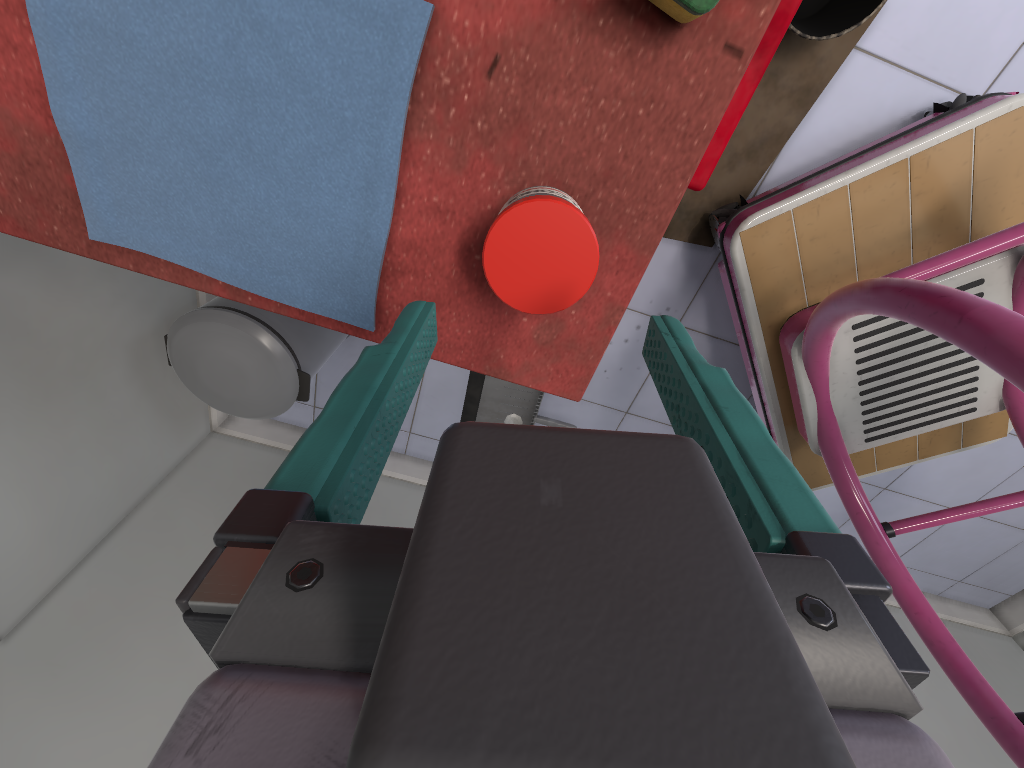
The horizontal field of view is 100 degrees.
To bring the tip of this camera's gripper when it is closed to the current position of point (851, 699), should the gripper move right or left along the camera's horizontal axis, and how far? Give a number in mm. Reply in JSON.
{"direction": "right", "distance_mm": 26}

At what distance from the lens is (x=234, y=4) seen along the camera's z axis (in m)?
0.224

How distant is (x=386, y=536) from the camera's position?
63 mm

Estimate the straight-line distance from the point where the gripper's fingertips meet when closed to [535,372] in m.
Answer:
0.175

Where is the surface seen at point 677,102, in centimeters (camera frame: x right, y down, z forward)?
(9.2, -15.7, 24.0)

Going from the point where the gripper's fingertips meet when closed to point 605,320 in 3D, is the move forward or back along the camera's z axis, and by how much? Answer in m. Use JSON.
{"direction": "forward", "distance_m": 0.147}

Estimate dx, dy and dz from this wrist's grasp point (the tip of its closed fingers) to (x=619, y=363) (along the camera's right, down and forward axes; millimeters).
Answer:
(287, -35, 1023)

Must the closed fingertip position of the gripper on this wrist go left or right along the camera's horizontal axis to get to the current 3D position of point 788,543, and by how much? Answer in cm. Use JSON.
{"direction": "right", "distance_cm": 3.9}

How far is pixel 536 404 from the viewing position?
4.193ft

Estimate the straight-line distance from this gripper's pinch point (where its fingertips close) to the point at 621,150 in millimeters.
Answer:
155

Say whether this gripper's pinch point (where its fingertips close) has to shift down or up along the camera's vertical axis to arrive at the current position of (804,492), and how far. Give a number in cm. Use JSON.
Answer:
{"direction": "down", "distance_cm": 4.4}

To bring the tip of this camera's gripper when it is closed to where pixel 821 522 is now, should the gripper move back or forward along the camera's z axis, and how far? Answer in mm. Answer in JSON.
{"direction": "back", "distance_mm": 86}

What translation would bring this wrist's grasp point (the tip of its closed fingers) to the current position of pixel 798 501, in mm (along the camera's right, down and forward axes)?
(45, 45, -82)

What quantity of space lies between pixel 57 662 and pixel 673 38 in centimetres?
127.1

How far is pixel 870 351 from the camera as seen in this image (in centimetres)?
83.4

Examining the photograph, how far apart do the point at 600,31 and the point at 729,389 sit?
215mm

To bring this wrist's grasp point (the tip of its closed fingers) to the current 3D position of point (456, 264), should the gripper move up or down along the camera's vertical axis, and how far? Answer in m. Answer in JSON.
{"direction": "up", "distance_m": 0.061}

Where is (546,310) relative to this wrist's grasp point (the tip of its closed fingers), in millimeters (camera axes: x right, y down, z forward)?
(9, -21, 83)

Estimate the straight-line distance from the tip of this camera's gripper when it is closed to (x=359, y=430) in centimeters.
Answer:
8.9

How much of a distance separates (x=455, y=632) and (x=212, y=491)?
137.9 centimetres
